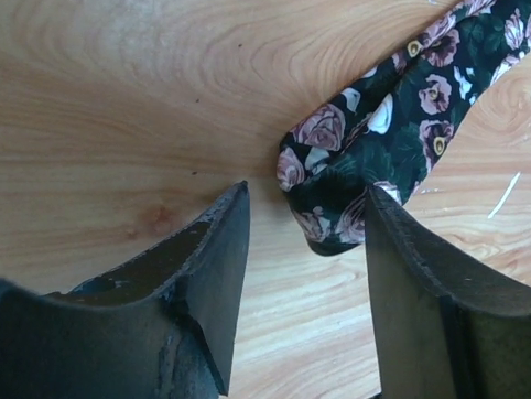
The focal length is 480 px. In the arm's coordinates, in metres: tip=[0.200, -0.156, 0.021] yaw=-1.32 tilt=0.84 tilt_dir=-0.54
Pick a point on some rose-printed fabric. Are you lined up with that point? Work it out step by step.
Rose-printed fabric: pixel (372, 140)
Spot straight below the gripper: (306, 195)
Error right in the image ≈ 0.023 m
Error up in the image ≈ 0.015 m
Image right, in the arm's axes = (cos(yaw), sin(yaw)) = (cos(-1.32), sin(-1.32)) = (0.248, -0.969)
Image up, in the arm's axes = (-sin(yaw), cos(yaw)) = (0.969, 0.248)
Move = error right * image right + error up * image up = 0.023 * (0.248, -0.969) + 0.015 * (0.969, 0.248) = (0.020, -0.019) m
Target = tip + move = (0.200, -0.156) + (0.020, -0.019) = (0.220, -0.175) m
Length of the move = sqrt(0.020^2 + (-0.019)^2) = 0.028 m
Lined up (within 0.02 m)? 0.028 >= 0.02, so no
